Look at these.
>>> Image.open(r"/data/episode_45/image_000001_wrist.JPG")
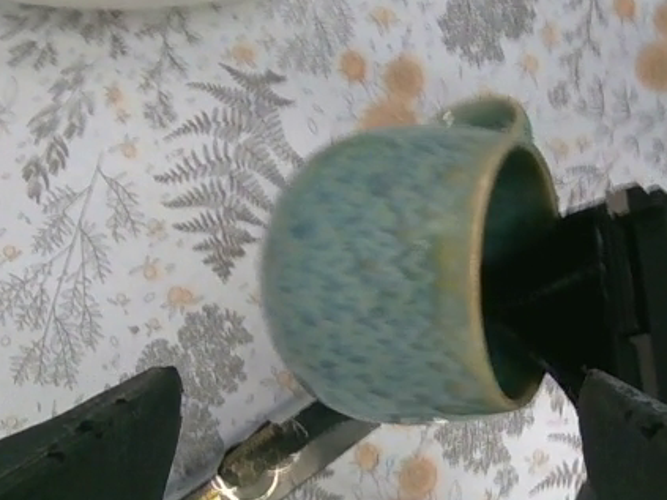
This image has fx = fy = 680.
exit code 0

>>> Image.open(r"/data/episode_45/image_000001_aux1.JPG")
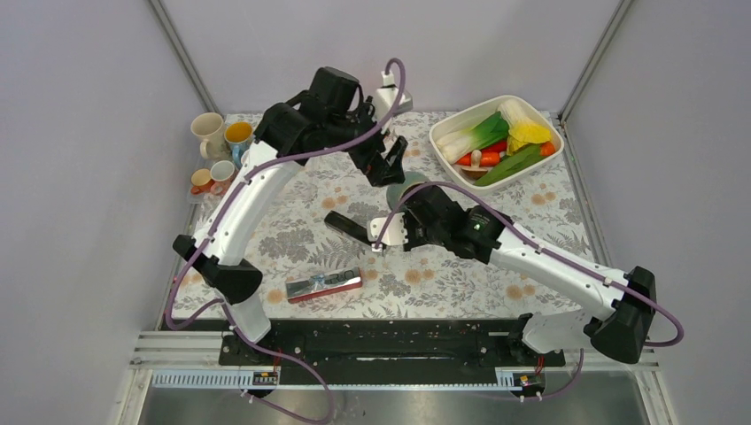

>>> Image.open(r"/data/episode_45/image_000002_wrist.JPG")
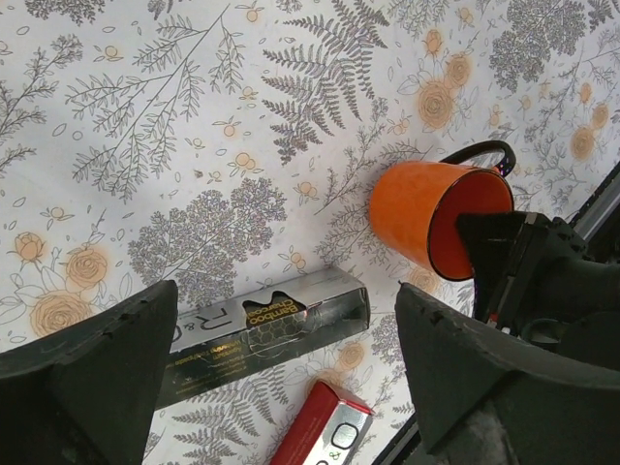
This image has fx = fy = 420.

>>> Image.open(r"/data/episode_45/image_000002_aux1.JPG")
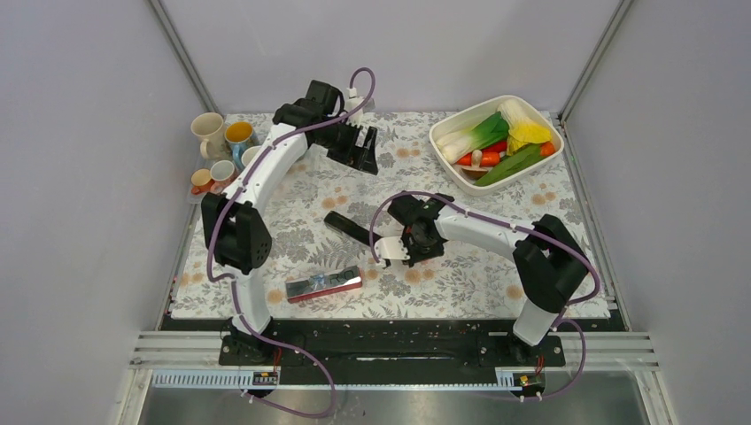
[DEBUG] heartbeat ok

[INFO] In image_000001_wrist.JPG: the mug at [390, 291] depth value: 202 mm
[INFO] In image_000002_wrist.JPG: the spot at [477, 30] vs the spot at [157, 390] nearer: the spot at [157, 390]
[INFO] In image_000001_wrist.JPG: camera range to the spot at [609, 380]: 127 mm
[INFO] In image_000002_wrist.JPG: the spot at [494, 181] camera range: 334 mm
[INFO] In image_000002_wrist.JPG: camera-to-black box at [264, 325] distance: 309 mm
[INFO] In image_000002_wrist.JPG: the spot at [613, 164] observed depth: 529 mm
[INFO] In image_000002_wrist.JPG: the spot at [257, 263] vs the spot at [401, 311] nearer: the spot at [401, 311]
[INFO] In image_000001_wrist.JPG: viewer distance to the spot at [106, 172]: 498 mm
